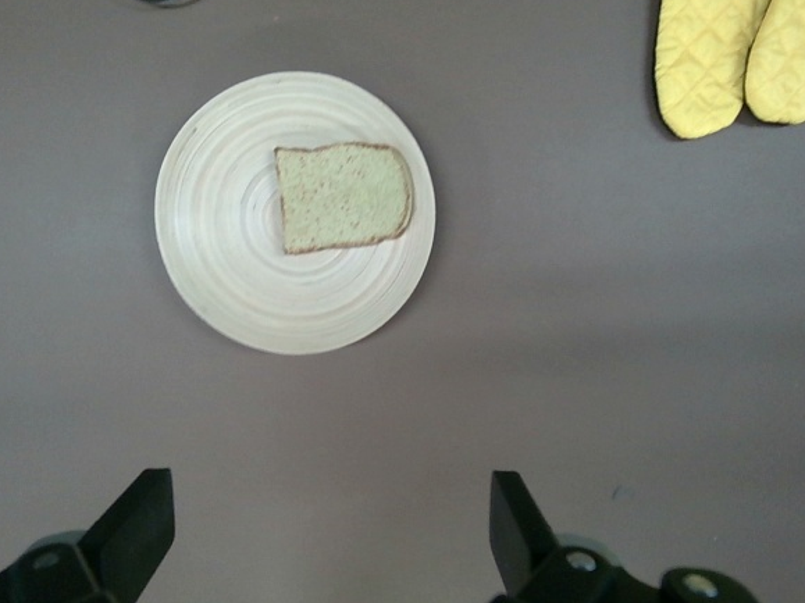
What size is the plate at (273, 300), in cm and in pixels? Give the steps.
Physical span ≈ 30.2 cm
Opposite edges: (294, 72), (294, 353)
Span in the image = 353 - 72 = 281 px
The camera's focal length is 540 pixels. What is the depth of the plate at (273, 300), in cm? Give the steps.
Depth = focal length × physical span / span in the image = 540 × 30.2 / 281 = 58.0 cm
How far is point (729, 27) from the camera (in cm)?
57.9
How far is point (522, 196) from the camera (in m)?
0.614
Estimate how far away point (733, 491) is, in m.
0.649
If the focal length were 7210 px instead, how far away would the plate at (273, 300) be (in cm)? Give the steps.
Depth = focal length × physical span / span in the image = 7210 × 30.2 / 281 = 774.9 cm
